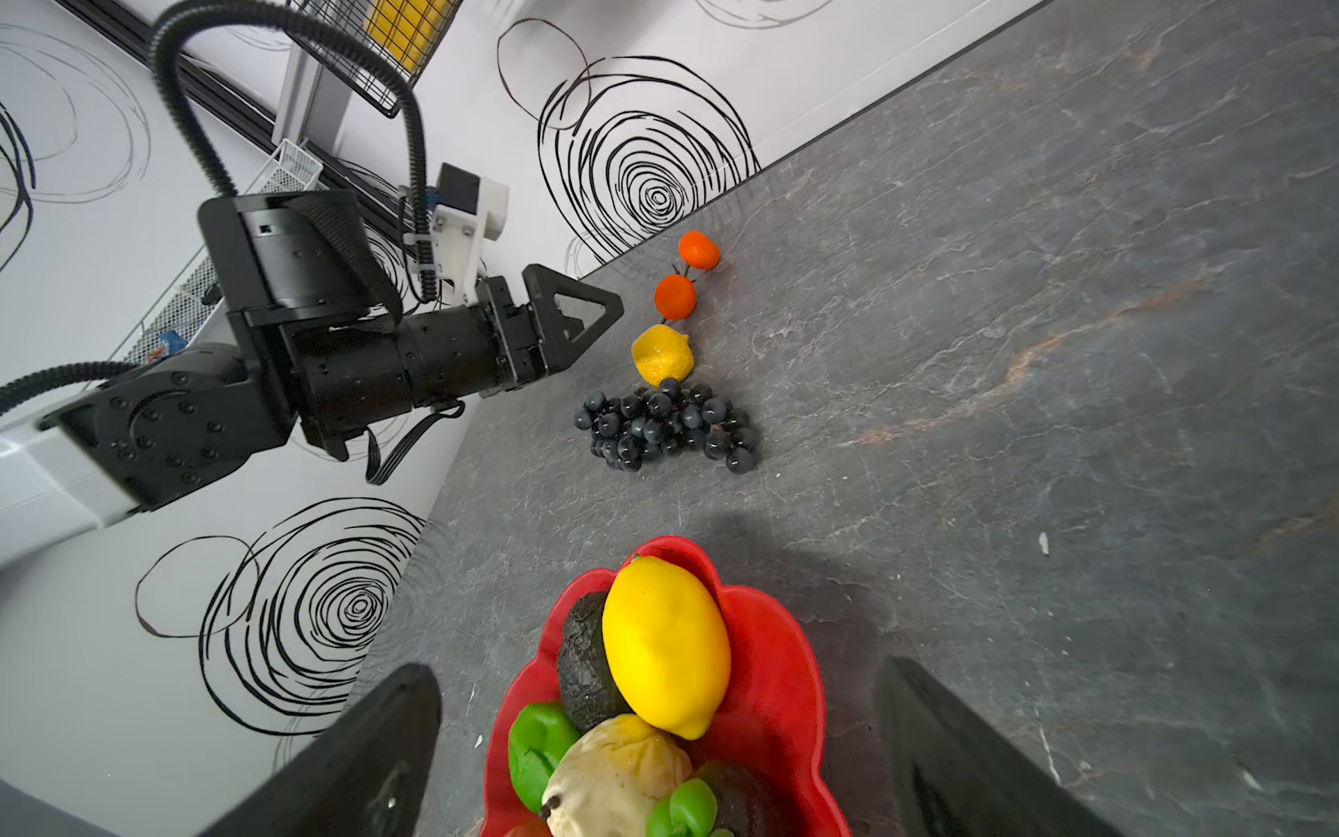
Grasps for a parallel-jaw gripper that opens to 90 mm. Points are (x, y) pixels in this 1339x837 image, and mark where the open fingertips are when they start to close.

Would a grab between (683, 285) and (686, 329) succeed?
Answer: Yes

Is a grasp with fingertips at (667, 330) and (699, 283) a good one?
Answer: Yes

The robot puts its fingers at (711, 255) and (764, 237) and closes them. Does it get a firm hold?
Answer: No

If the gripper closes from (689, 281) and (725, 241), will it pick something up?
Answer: Yes

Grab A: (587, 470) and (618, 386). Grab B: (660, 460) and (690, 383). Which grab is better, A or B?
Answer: B

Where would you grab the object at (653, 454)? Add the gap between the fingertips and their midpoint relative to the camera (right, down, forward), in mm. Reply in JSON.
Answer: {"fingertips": [[658, 474], [691, 371]], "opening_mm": 87, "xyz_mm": [16, 3, 378]}

